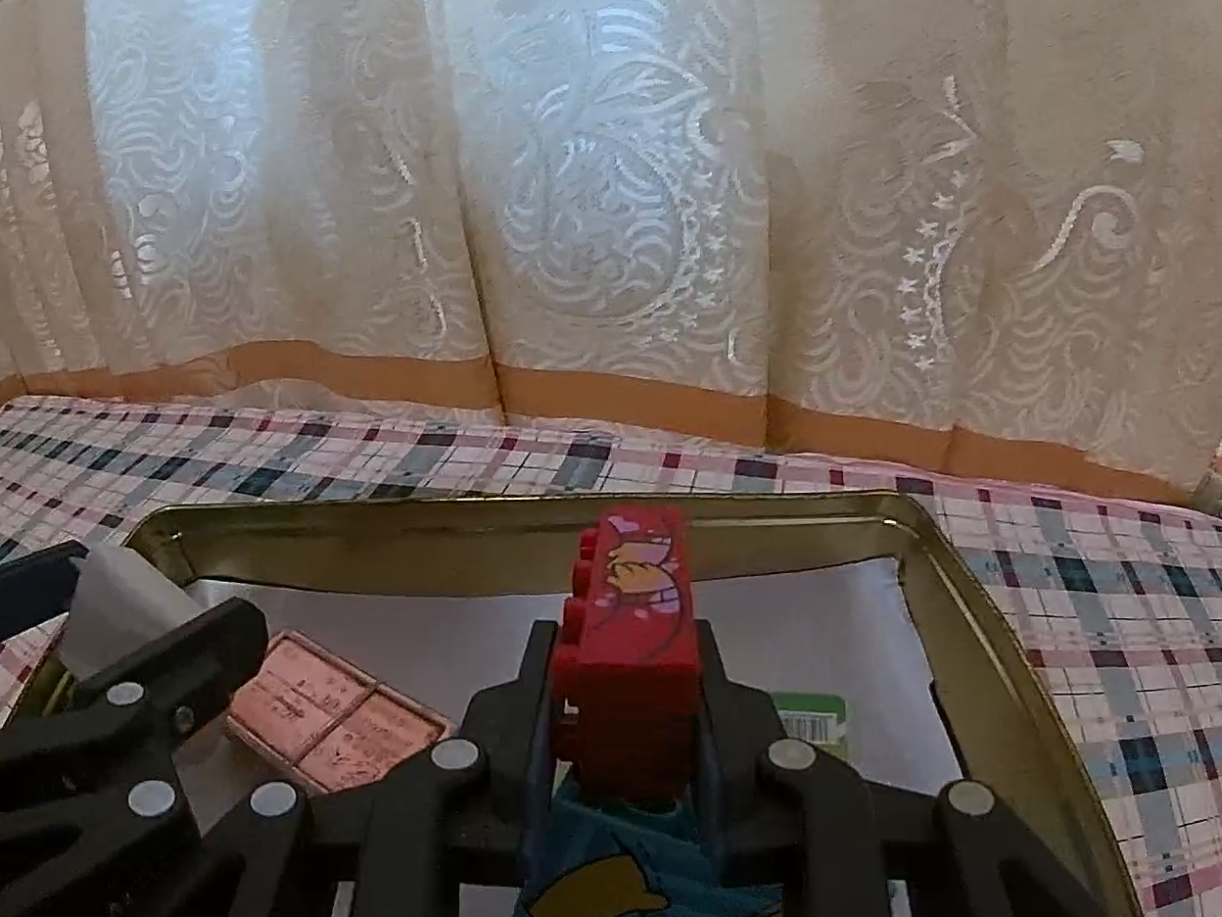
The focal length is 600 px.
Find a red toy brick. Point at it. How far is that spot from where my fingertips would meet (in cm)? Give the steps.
Where the fingertips would meet: at (619, 650), depth ≈ 12.9 cm
Red toy brick: at (634, 643), depth ≈ 9.5 cm
Forward = object depth - fingertip depth = 9.5 - 12.9 = -3.4 cm
Right of the fingertips ≈ 0.2 cm
Down from the fingertips ≈ -1.1 cm
Total distance = sqrt(forward^2 + right^2 + down^2) = sqrt((-3.4)^2 + 0.2^2 + (-1.1)^2) = 3.6 cm
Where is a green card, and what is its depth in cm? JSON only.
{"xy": [809, 716], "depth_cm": 14.3}
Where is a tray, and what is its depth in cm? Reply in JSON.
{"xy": [981, 624], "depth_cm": 15.2}
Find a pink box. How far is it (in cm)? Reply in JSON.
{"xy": [333, 710], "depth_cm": 15.2}
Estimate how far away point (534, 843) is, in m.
0.072
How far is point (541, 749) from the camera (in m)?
0.086
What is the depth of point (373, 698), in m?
0.157
